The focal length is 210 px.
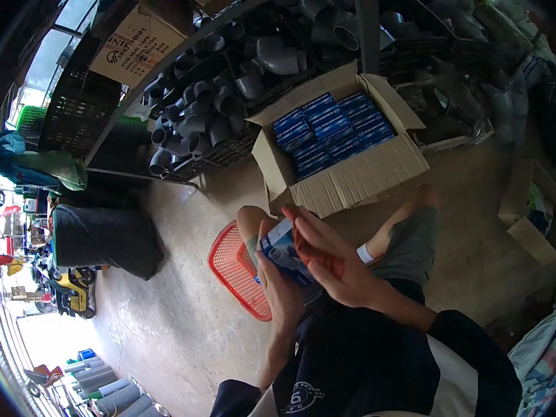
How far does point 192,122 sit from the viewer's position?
2.832 feet

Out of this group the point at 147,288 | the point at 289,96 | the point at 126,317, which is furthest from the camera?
the point at 126,317

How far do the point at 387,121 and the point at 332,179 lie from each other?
0.255 meters

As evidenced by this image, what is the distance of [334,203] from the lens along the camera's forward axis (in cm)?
47.7

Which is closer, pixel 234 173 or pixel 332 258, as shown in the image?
pixel 332 258

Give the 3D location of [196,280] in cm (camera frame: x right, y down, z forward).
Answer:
(-56.7, 49.6, 133.7)

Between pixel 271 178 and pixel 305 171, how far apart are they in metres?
0.104

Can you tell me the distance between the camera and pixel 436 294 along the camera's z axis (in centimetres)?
73.3

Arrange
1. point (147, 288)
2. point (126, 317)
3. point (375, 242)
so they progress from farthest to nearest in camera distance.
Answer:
1. point (126, 317)
2. point (147, 288)
3. point (375, 242)

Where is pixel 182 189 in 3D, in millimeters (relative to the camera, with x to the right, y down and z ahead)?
(-673, -134, 1401)

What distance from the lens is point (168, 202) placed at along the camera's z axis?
149.6cm

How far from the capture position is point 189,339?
135.3cm

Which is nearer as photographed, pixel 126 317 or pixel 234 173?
pixel 234 173

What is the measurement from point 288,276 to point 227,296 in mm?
1062

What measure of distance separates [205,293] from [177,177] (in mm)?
769

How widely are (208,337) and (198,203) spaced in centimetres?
95.8

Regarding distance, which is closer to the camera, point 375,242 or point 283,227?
point 283,227

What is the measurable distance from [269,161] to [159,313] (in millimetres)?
1731

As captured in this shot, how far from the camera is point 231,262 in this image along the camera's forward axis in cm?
99.6

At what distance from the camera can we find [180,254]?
55.40 inches

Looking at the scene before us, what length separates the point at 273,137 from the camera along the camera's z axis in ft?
1.982

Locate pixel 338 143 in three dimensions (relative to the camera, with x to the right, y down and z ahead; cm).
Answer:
(17.5, -19.1, 58.4)

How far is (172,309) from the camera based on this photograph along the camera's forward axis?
4.758 feet
